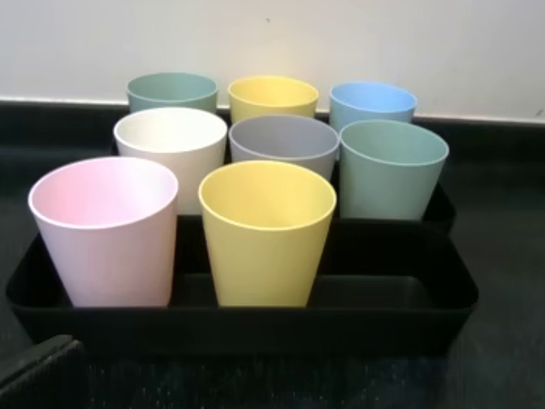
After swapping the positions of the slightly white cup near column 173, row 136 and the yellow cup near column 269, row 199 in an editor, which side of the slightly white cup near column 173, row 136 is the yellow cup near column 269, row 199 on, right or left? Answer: left
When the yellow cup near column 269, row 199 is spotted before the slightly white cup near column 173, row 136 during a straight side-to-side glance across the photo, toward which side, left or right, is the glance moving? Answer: left
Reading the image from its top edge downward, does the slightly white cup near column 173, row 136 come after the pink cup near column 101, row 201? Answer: no
